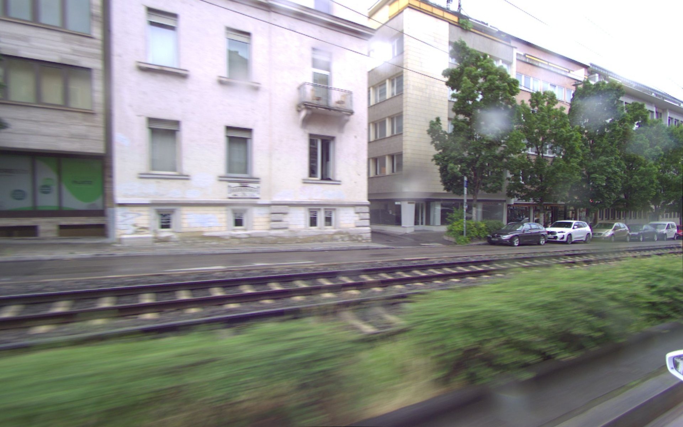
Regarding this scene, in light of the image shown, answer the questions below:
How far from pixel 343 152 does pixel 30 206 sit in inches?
576

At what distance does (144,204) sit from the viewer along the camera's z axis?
567 inches

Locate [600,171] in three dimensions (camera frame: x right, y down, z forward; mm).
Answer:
(21883, -3678, 29900)

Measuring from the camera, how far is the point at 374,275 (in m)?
9.30

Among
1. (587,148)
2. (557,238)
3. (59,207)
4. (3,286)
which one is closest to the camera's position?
(3,286)

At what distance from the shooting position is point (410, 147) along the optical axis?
25.8m

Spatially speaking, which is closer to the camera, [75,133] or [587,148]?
[75,133]

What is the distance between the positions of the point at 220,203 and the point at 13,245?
7105 millimetres

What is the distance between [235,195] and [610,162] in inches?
1259

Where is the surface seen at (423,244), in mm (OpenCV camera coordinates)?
(4321, 1514, 19117)

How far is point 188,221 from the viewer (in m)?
15.2

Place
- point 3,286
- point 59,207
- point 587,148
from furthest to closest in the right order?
point 587,148 > point 59,207 > point 3,286

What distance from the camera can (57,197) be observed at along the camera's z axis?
1605cm

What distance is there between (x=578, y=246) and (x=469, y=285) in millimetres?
14032

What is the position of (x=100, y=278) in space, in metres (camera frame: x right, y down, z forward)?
(-5.12, 1.26, 7.34)

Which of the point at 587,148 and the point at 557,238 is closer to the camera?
the point at 557,238

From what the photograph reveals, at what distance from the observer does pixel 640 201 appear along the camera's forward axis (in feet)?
132

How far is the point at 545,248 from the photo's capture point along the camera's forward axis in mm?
16347

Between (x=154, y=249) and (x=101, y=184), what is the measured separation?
655cm

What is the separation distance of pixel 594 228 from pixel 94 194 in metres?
34.3

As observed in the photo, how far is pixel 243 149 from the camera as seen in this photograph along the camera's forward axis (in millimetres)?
16856

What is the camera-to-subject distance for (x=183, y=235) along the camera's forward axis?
49.3 ft

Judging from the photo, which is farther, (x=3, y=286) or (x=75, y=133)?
(x=75, y=133)
